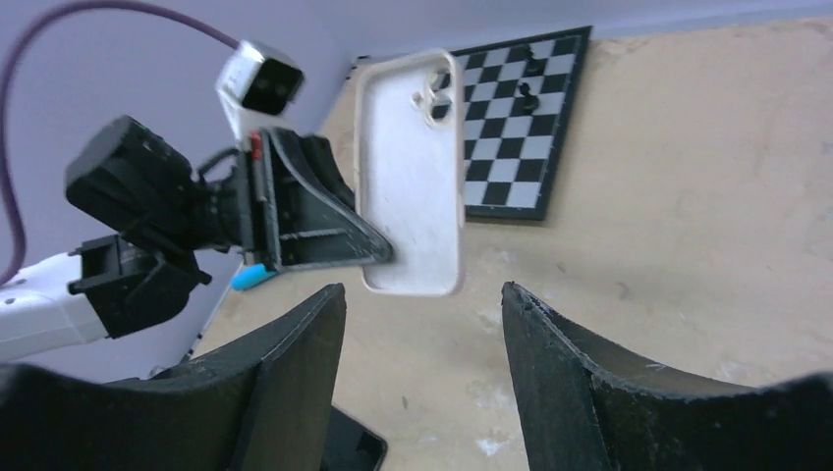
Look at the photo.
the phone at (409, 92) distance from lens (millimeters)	275
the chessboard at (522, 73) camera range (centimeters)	62
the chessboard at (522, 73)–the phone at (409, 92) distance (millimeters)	408
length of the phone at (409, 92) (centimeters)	15
